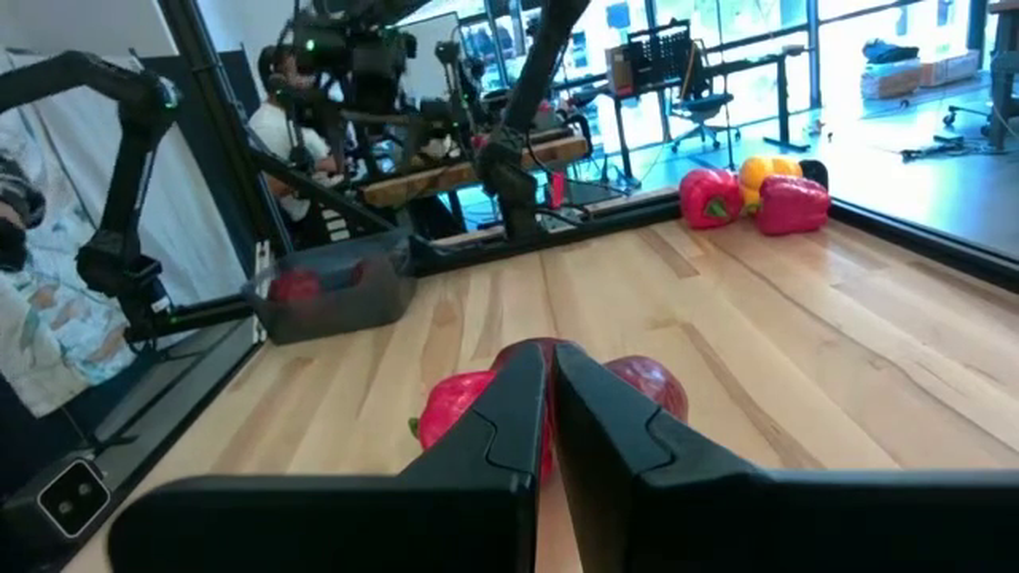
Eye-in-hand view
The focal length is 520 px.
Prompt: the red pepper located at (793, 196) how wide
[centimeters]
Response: 7.6 centimeters

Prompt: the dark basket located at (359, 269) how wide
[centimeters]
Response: 19.9 centimeters

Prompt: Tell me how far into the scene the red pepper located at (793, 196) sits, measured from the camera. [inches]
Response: 23.4 inches

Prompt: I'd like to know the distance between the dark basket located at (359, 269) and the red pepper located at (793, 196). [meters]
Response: 0.522 meters

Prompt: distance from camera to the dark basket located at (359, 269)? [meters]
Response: 0.633 meters

